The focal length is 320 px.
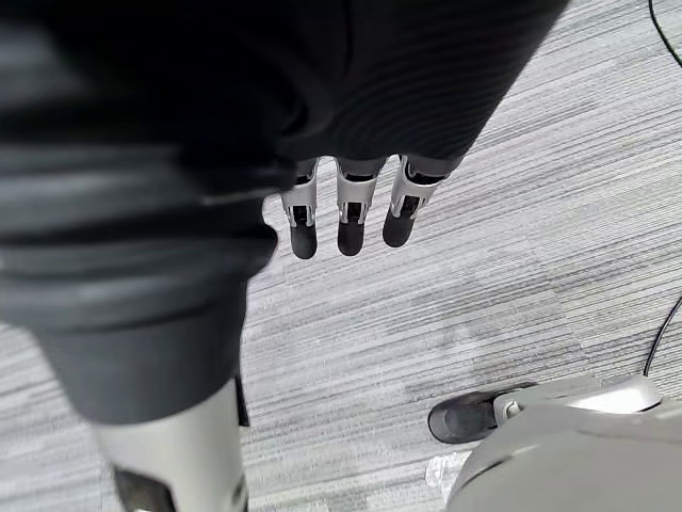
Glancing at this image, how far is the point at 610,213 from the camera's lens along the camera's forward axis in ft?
1.72

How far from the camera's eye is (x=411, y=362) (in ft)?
1.83

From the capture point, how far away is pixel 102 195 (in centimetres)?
4.3

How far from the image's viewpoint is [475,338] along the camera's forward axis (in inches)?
21.20

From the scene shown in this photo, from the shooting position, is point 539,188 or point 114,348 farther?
point 539,188

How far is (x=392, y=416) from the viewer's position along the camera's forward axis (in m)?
0.55

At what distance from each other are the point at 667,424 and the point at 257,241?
238mm

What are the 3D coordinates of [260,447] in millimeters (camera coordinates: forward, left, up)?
(595, 129, -330)

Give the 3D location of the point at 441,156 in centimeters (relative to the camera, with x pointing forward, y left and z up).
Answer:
(8.3, -2.9, 2.9)

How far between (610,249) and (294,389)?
584mm

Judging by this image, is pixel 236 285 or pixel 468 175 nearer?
pixel 236 285

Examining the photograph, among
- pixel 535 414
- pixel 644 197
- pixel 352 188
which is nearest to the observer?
pixel 352 188

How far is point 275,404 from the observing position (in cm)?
60.4

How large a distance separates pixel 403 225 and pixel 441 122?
0.325 ft

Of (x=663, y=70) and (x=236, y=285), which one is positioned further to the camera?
(x=663, y=70)

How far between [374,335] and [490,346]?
192 millimetres

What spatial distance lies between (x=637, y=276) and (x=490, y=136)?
0.33 m

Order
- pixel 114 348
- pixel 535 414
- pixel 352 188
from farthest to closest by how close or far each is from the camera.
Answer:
pixel 535 414, pixel 352 188, pixel 114 348

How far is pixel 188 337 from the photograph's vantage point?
0.194 feet

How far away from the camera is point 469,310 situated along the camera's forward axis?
54.9 cm

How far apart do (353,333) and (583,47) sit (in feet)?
2.21

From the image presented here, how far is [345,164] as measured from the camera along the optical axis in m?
0.10

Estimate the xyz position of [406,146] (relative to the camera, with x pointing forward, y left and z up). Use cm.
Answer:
(7.5, -1.8, 2.8)
